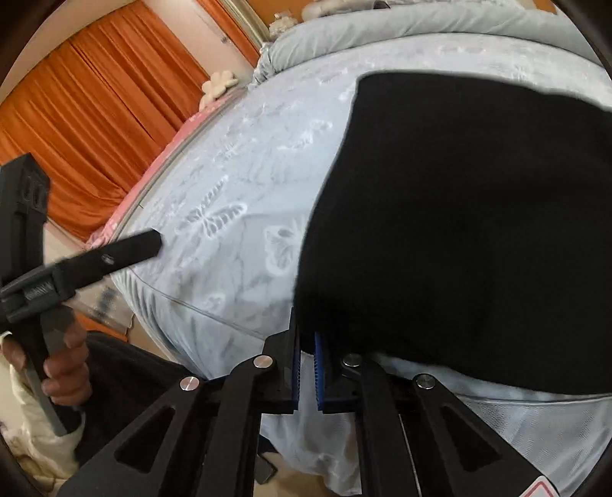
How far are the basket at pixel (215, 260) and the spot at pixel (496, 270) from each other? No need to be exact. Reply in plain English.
I don't see the basket anywhere in the frame.

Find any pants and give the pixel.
(459, 210)

